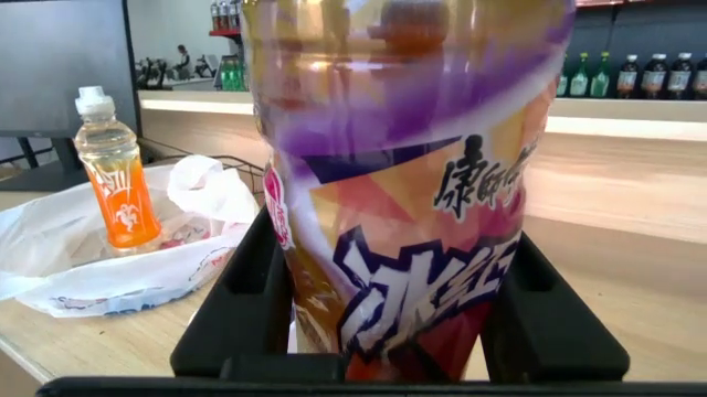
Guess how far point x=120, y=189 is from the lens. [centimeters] 47.5 cm
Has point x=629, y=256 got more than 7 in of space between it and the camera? yes
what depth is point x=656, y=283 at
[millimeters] 386 mm
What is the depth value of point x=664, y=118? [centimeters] 35.8 cm
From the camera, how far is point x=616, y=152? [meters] 0.440 m
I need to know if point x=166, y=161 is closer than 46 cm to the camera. no
